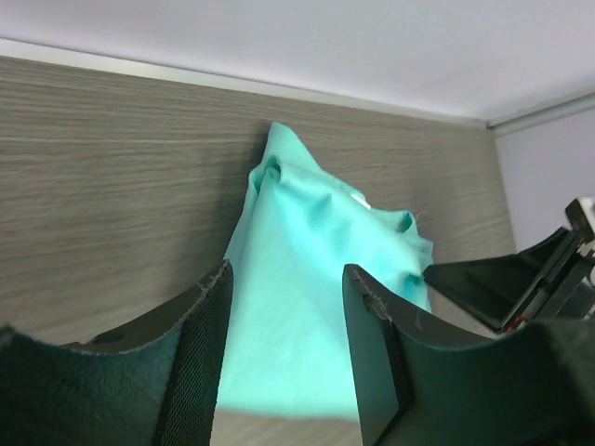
Would the tool's pointing direction hit within 4 centimeters of the teal cloth located at x=307, y=225? Format: JSON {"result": false}
Along the approach direction, how far must the gripper still advance to reach the teal cloth located at x=307, y=225 in cm? Format: JSON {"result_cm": 7}
